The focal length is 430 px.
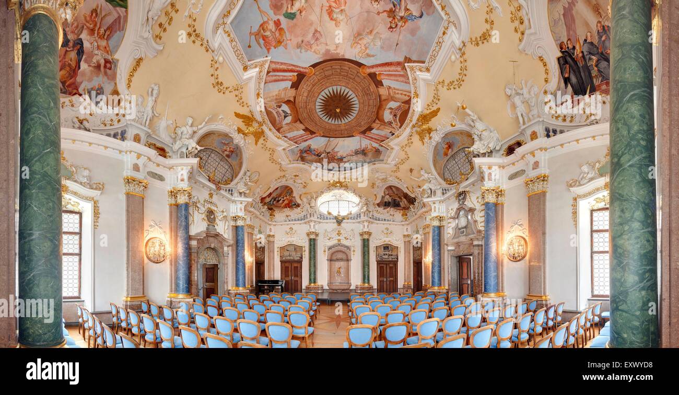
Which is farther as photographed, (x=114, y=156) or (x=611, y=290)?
(x=114, y=156)

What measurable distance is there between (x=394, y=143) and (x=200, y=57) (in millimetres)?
10746

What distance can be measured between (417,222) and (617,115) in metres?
23.8

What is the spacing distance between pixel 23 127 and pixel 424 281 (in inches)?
894

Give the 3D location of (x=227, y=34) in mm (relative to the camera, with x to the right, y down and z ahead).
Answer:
(-3869, -5618, 14688)

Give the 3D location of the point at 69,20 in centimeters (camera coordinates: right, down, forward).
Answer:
(-378, -248, 594)

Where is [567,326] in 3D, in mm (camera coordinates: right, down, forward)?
(3844, 2171, 7172)

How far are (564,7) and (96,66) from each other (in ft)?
43.4

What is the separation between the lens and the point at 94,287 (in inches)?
500

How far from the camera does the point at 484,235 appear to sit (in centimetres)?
1627

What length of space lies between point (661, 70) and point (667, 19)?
602 mm

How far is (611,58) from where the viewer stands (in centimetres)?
548

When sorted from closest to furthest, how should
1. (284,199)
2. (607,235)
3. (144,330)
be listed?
(144,330)
(607,235)
(284,199)

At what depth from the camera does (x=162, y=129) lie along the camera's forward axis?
614 inches

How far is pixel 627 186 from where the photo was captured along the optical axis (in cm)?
507

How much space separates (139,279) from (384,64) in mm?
12037

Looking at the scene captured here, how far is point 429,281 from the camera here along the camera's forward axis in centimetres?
2445

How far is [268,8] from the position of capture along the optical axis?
1431cm

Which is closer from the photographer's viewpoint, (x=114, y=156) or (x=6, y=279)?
(x=6, y=279)

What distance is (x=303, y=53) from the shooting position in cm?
1667

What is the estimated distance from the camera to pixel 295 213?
30812mm

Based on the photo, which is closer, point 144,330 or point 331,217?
point 144,330

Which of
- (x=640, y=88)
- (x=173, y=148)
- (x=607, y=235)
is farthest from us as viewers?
(x=173, y=148)
